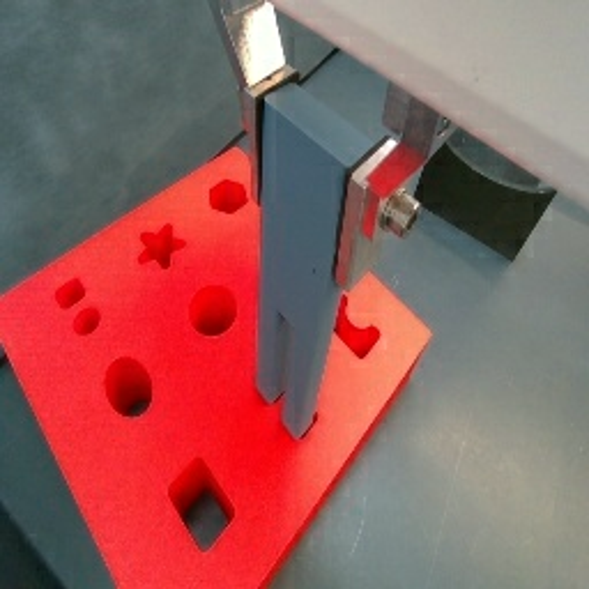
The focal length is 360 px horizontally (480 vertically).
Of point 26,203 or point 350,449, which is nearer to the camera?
point 350,449

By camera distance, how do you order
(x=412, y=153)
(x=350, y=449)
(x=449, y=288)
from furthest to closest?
(x=449, y=288)
(x=350, y=449)
(x=412, y=153)

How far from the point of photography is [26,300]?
255 mm

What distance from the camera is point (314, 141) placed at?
0.376 ft

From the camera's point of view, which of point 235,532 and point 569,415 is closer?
point 235,532

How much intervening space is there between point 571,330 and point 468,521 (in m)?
0.199

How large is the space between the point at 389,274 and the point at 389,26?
11.82 inches

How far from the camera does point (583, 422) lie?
11.89 inches

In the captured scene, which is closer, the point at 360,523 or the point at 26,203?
the point at 360,523

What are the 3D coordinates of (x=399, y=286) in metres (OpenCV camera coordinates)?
(0.111, -0.008, 0.357)

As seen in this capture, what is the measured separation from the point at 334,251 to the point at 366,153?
0.100 feet

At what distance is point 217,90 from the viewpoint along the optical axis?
42.1cm

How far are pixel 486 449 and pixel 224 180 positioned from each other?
281 mm

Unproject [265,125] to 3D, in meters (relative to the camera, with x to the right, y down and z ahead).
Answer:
(-0.008, -0.047, 0.130)

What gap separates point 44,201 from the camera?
1.003 ft

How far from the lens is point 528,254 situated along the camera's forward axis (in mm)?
395

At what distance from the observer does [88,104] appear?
32.8cm

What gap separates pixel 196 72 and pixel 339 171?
0.353 metres

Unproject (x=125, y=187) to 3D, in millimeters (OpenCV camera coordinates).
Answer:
(-159, -81, 351)

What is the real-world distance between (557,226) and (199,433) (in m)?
0.442

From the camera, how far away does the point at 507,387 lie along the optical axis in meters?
0.312

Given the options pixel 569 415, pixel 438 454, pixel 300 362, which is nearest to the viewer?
pixel 300 362

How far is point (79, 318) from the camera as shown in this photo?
254 millimetres
